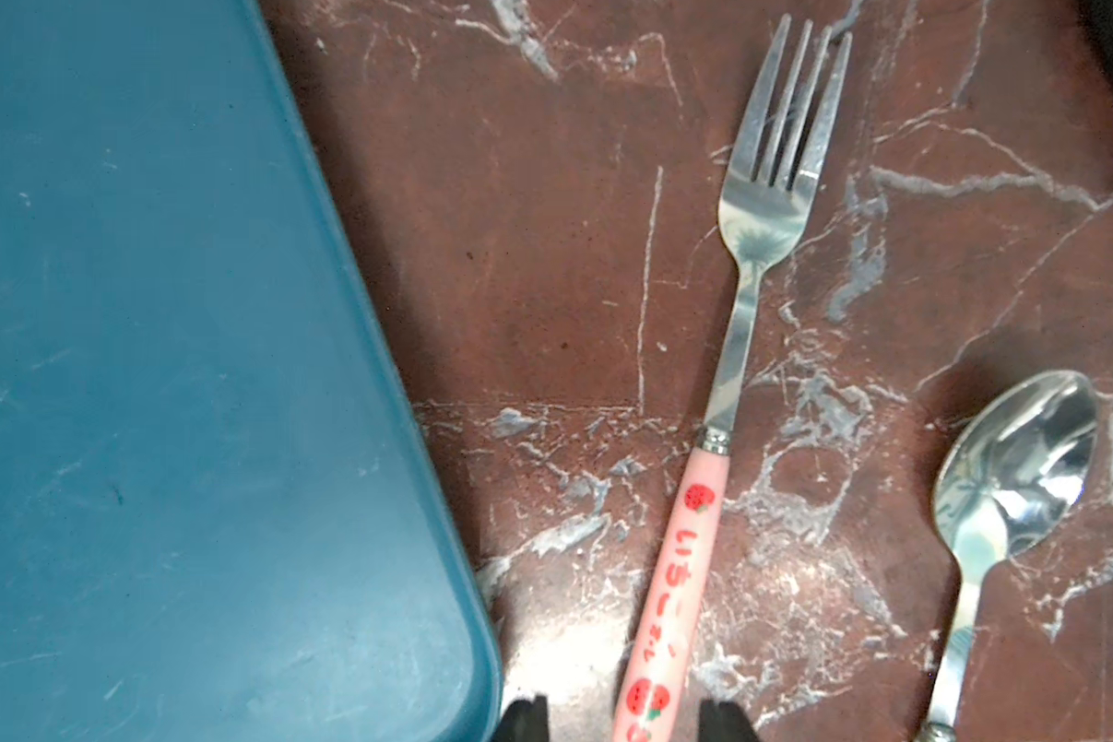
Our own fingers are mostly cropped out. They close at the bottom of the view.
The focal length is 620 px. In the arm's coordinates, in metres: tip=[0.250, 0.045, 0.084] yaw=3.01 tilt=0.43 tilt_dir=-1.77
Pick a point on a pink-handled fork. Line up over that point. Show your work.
Pink-handled fork: at (671, 600)
Going straight down, the gripper lands at: (614, 569)
Offset right in the picture: about 0.015 m
Offset up in the picture: about -0.003 m
Picture right, in the arm's axes = (cos(yaw), sin(yaw)) = (cos(3.01), sin(3.01)) = (-0.991, 0.131)
Picture up, in the arm's axes = (-sin(yaw), cos(yaw)) = (-0.131, -0.991)
Move = offset right * picture right + offset up * picture up = 0.015 * (-0.991, 0.131) + (-0.003) * (-0.131, -0.991) = (-0.014, 0.005) m
Target = tip + move = (0.250, 0.045) + (-0.014, 0.005) = (0.236, 0.050) m
Length of the move = sqrt((-0.014)^2 + 0.005^2) = 0.015 m
Lined up to begin with (within 0.02 m)? 0.015 < 0.02, so yes
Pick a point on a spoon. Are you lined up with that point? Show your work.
Spoon: at (1010, 466)
Going straight down, the gripper lands at: (614, 569)
Offset right in the picture: about 0.099 m
Offset up in the picture: about 0.030 m
Picture right, in the arm's axes = (cos(yaw), sin(yaw)) = (cos(3.01), sin(3.01)) = (-0.991, 0.131)
Picture up, in the arm's axes = (-sin(yaw), cos(yaw)) = (-0.131, -0.991)
Move = offset right * picture right + offset up * picture up = 0.099 * (-0.991, 0.131) + 0.030 * (-0.131, -0.991) = (-0.102, -0.017) m
Target = tip + move = (0.250, 0.045) + (-0.102, -0.017) = (0.148, 0.028) m
Length of the move = sqrt((-0.102)^2 + (-0.017)^2) = 0.103 m
Lined up (within 0.02 m)? 0.103 >= 0.02, so no
